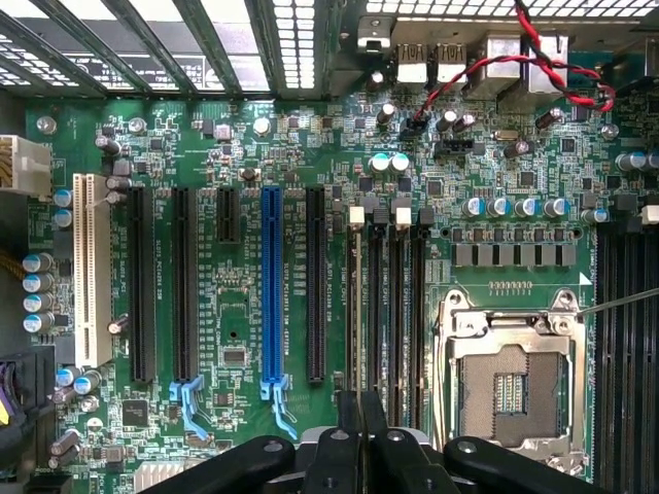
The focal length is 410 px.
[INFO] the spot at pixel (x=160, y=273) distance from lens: 19.3cm.
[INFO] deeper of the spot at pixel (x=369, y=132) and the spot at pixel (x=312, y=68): The spot at pixel (x=369, y=132).
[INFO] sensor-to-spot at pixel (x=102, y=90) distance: 18.3cm.
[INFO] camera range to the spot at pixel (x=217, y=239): 19.4cm.
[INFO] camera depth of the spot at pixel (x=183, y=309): 19.1cm.
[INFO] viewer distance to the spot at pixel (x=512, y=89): 18.0cm.
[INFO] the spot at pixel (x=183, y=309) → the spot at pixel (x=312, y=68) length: 12.2cm.
